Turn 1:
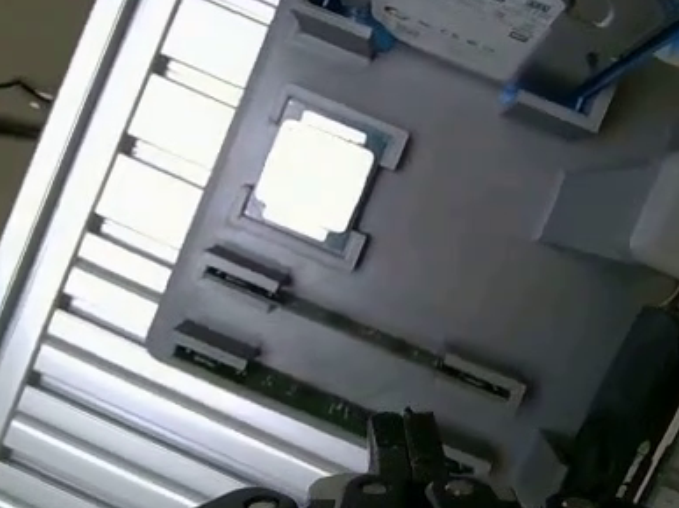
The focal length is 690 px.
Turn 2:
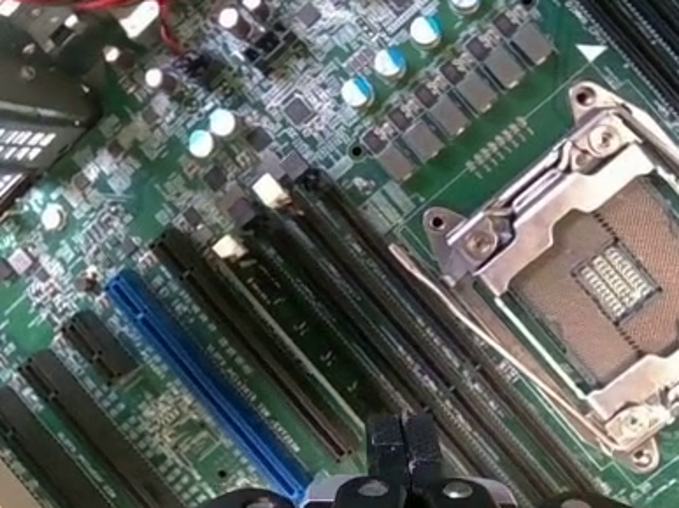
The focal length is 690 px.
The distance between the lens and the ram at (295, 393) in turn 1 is 296 mm.
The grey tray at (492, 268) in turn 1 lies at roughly 301 mm from the camera.
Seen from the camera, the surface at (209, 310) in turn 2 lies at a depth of 211 mm.
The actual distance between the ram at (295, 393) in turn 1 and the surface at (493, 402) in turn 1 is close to 83 mm.
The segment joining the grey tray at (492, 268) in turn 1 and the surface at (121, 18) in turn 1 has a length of 201 mm.
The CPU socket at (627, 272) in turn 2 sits 199 mm from the camera.
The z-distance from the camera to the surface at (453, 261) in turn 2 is 205 mm.
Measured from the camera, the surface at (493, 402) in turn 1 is 283 mm away.
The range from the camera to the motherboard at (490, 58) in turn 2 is 194 mm.
